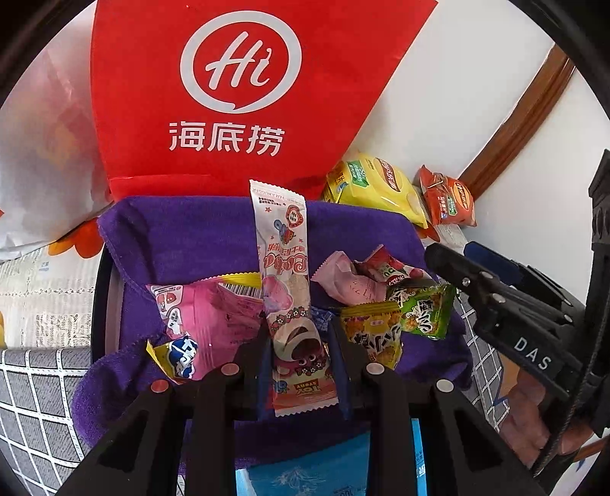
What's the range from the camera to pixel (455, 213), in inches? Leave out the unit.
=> 15.2
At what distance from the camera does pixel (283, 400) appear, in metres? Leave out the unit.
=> 0.102
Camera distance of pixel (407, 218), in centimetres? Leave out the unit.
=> 31.3
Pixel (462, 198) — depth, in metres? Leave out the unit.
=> 0.408
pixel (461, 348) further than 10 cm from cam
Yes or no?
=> Yes.
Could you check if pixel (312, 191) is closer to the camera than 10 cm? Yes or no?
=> No.
